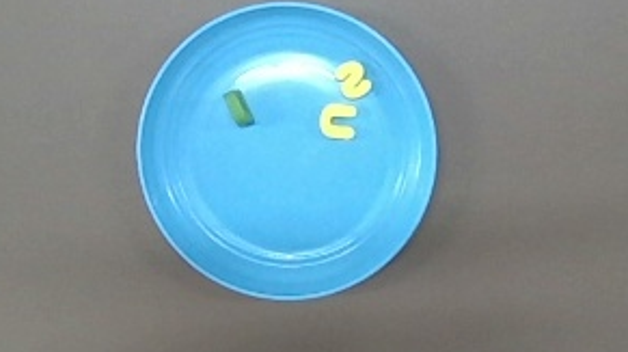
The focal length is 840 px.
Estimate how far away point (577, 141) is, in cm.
56.7
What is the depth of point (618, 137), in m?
0.566
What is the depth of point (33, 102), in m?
0.573
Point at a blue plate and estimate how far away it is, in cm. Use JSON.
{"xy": [277, 229], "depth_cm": 57.3}
